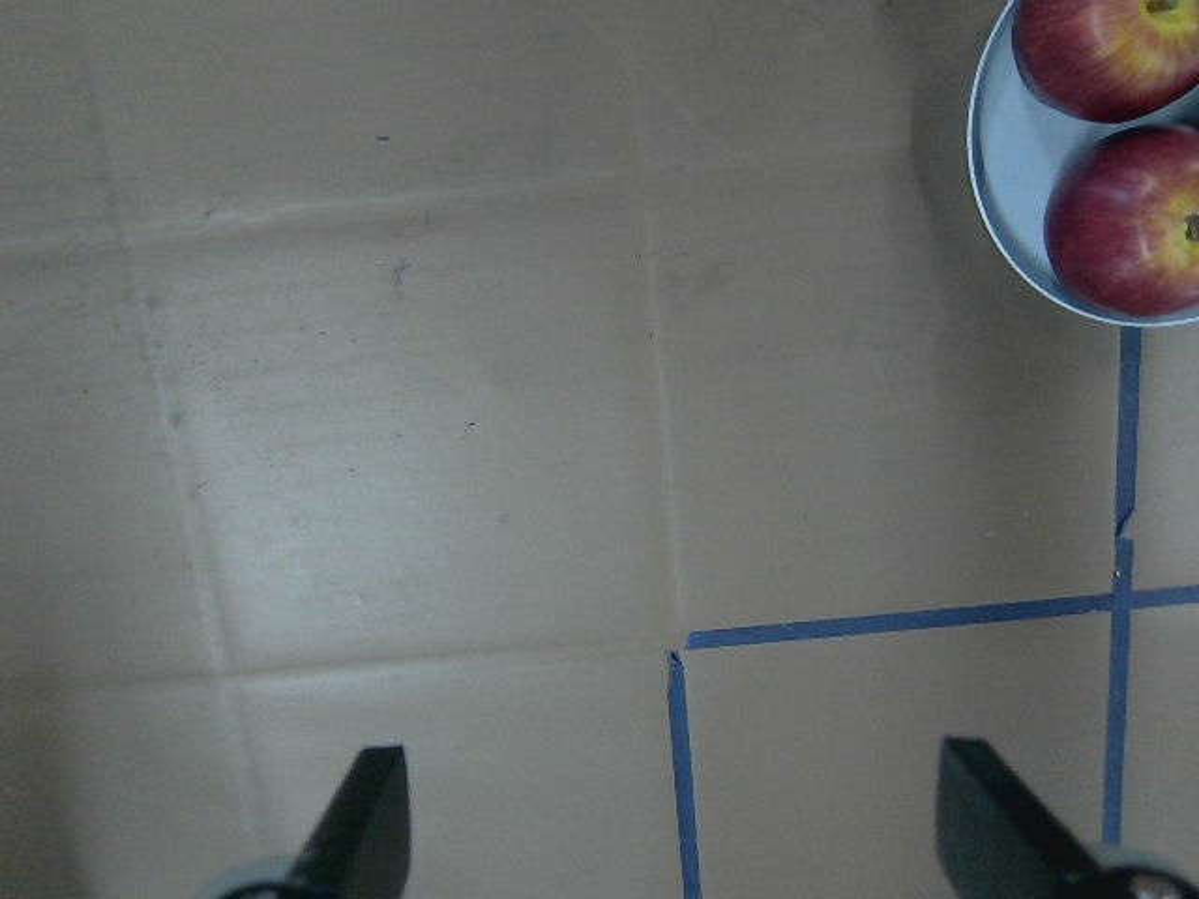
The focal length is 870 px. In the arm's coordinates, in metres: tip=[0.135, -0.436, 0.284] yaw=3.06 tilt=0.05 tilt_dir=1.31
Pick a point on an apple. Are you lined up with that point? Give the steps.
Apple: pixel (1121, 216)
Spot straight below the gripper: (636, 477)
Offset right in the image ~ 0.195 m
Offset up in the image ~ 0.116 m
Image right, in the arm's axes = (cos(yaw), sin(yaw)) = (cos(3.06), sin(3.06)) = (-0.997, 0.082)
Image up, in the arm's axes = (-sin(yaw), cos(yaw)) = (-0.082, -0.997)
Move = offset right * image right + offset up * image up = 0.195 * (-0.997, 0.082) + 0.116 * (-0.082, -0.997) = (-0.204, -0.100) m
New position = tip + move = (0.135, -0.436) + (-0.204, -0.100) = (-0.069, -0.536) m
Length of the move = sqrt((-0.204)**2 + (-0.100)**2) = 0.227 m
Lined up (within 0.02 m)? 0.227 >= 0.02, so no
